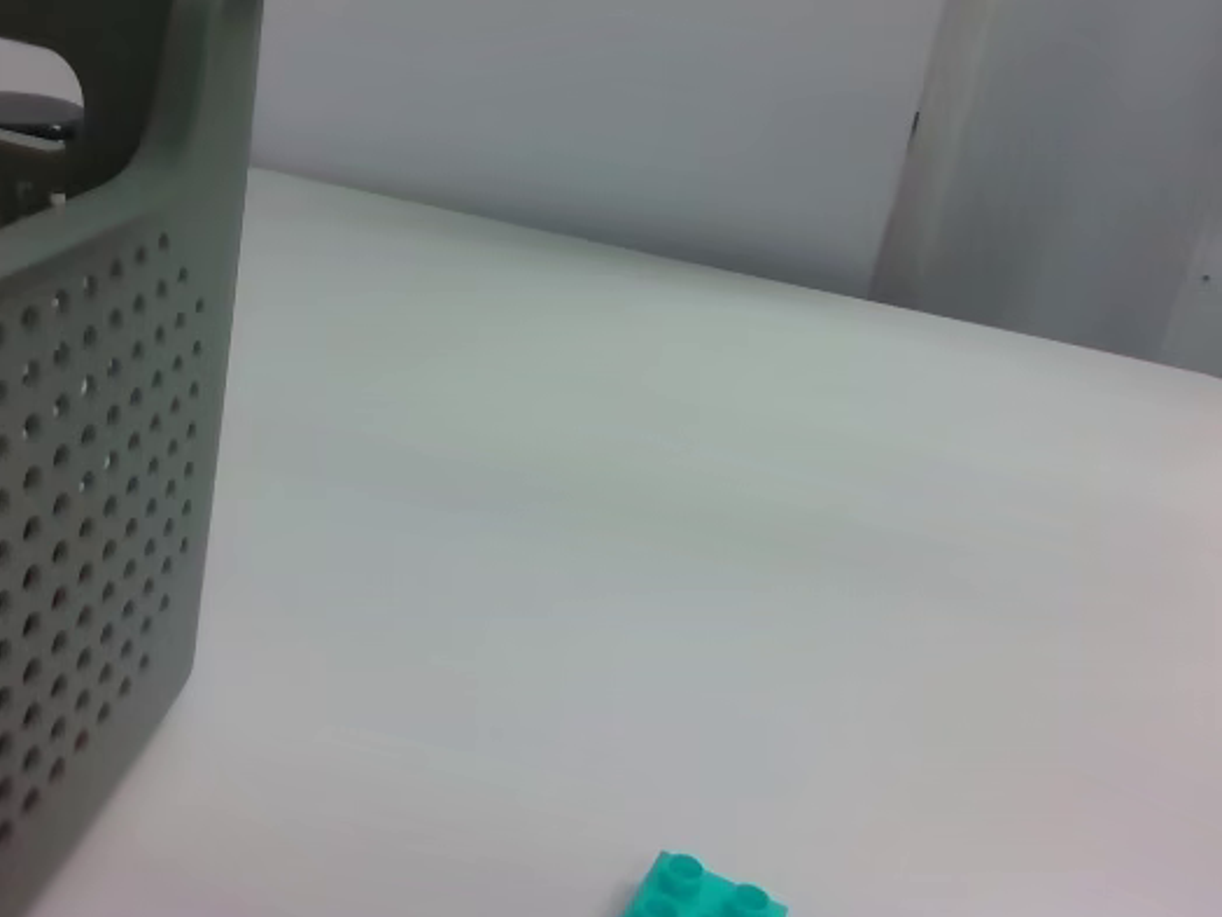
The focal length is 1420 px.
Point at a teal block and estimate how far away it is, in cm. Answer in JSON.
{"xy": [698, 908], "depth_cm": 32.1}
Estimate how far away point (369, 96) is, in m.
0.849
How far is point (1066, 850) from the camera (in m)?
0.370
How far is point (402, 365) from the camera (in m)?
0.610
